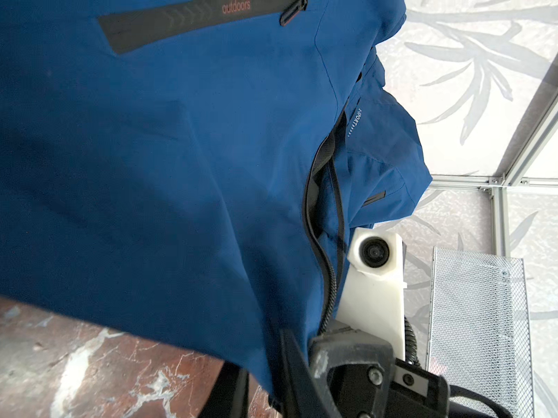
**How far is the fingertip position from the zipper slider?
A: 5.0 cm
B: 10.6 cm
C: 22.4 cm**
C: 22.4 cm

